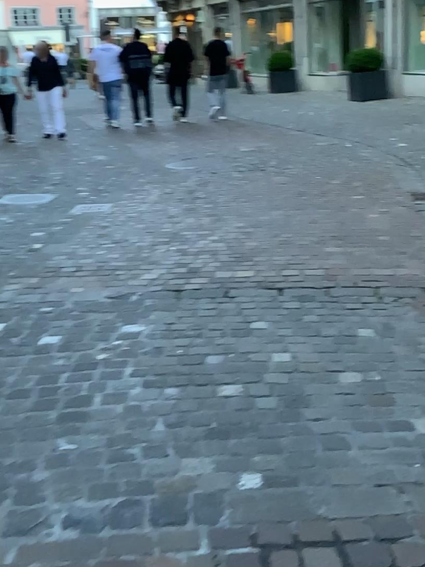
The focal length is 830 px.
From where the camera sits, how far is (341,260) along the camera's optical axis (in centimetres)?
471

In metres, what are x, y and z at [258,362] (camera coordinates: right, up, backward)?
(0.18, -0.31, -3.31)

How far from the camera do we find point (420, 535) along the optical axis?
2171 mm

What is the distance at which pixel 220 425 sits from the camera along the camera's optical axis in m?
2.81

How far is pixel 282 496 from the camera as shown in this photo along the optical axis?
238 cm

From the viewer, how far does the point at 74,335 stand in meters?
3.73

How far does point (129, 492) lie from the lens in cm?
244

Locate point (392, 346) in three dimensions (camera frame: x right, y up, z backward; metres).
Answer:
(0.73, -0.25, -3.42)

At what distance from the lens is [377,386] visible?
10.0 ft

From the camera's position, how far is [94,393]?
3105mm

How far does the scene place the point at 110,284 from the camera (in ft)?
14.7
